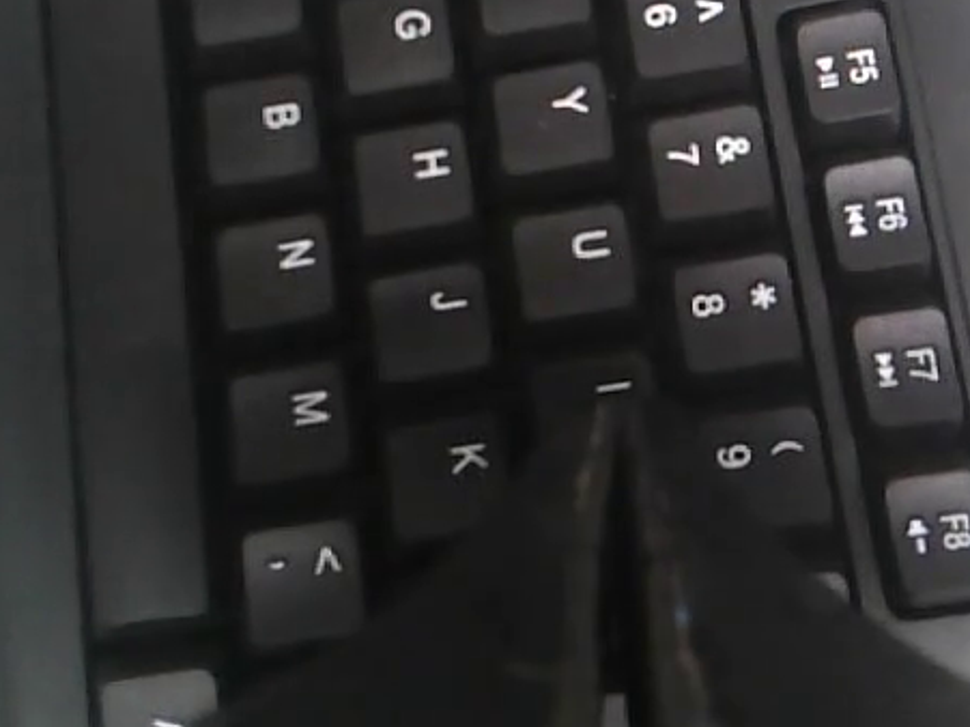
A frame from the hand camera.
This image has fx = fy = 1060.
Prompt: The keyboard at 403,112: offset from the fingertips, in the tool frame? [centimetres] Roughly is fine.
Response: 3 cm left, 4 cm up and 4 cm forward

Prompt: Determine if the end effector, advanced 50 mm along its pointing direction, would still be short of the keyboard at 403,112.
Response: no

